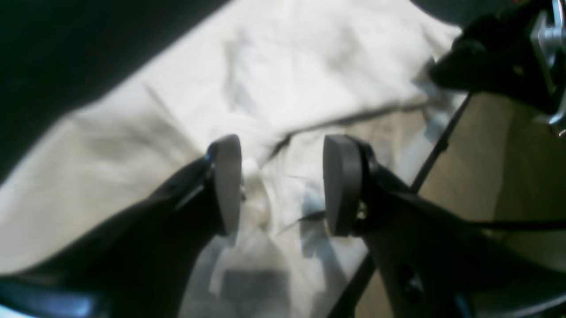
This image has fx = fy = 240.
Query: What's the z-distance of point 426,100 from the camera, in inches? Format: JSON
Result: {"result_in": 7.6}
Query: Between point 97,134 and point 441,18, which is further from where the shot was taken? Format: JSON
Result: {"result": "point 441,18"}
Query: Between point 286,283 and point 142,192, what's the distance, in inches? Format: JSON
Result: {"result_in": 4.0}
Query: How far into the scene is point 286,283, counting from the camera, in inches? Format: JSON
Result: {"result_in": 5.9}
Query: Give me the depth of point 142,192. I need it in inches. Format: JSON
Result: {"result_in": 5.5}
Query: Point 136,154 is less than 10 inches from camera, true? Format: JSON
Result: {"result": true}
